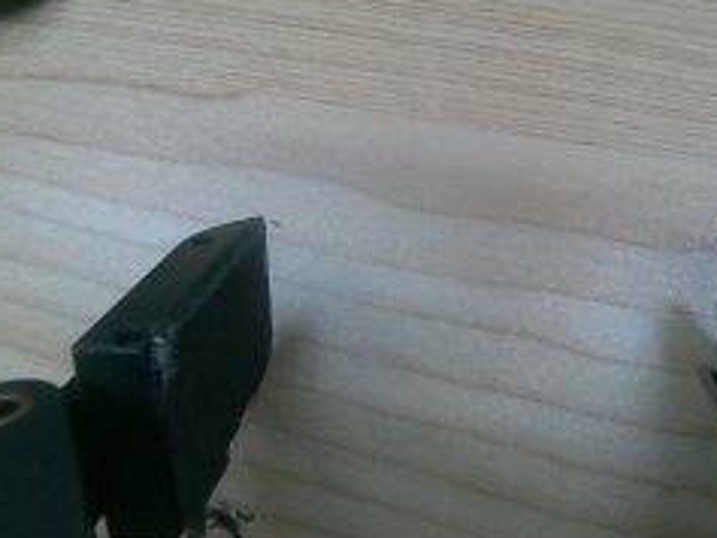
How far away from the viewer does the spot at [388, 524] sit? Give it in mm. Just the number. 95
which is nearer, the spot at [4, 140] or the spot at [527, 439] spot at [527, 439]
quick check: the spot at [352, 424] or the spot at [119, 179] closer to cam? spot at [352, 424]
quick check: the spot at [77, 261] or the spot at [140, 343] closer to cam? spot at [140, 343]
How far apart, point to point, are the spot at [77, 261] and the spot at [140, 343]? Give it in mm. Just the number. 62
